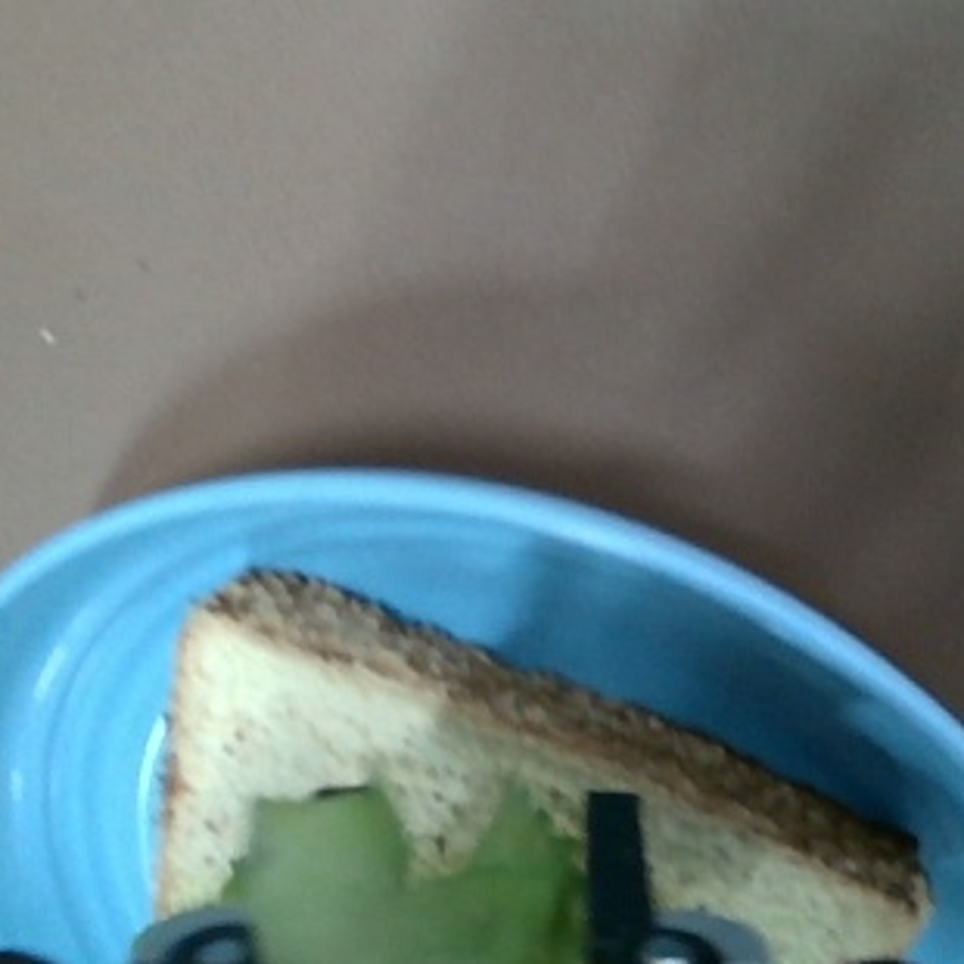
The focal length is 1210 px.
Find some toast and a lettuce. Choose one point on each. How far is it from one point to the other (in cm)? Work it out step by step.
Toast: pixel (492, 716), depth: about 16.3 cm
Lettuce: pixel (427, 953), depth: about 13.8 cm
Difference in the image plane: about 2.2 cm
Depth difference = 16.3 - 13.8 = 2.5 cm
Straight-line distance = sqrt(difference in the image plane^2 + depth difference^2) = sqrt(2.2^2 + 2.5^2) = 3.3 cm
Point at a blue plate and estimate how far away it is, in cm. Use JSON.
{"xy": [26, 738], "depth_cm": 20.3}
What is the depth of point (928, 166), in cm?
14.1
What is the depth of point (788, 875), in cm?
16.1
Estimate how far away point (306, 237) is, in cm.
16.8
